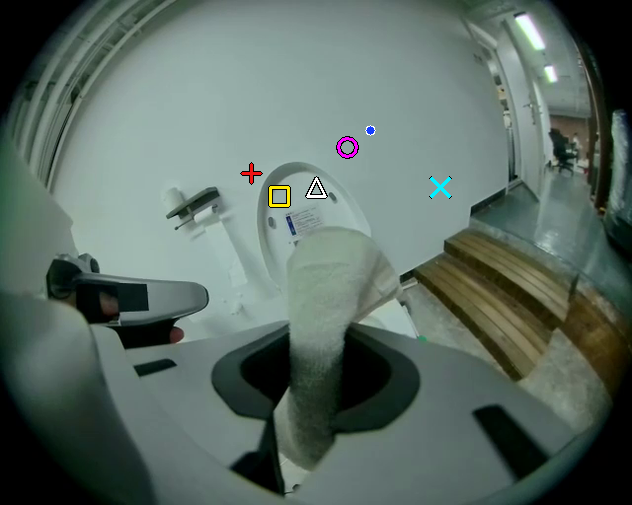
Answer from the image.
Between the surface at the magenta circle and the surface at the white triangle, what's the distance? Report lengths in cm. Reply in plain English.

~31.1 centimetres

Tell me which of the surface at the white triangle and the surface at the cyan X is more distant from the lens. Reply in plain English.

It's the surface at the cyan X.

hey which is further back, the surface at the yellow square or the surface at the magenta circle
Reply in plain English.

The surface at the magenta circle lies farther out.

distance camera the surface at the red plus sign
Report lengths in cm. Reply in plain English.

62.7 centimetres or so.

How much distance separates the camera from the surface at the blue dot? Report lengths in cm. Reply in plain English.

Depth: 62.3 centimetres.

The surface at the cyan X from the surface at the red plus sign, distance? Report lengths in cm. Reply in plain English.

Somewhere around 117.2 centimetres.

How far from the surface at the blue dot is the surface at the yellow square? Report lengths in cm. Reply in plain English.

Roughly 58.4 centimetres in a straight line.

